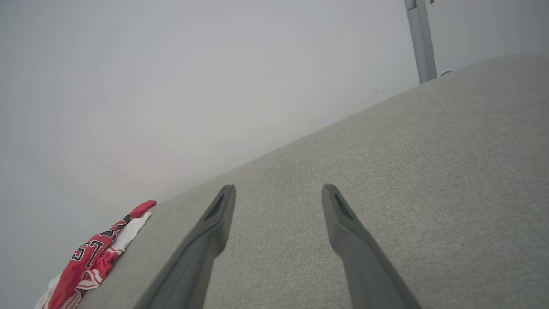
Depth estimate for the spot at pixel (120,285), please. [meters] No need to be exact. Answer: 0.38
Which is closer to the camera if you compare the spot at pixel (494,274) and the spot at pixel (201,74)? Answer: spot at pixel (494,274)
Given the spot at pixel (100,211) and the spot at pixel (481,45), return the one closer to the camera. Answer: spot at pixel (481,45)
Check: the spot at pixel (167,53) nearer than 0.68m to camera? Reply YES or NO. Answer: YES
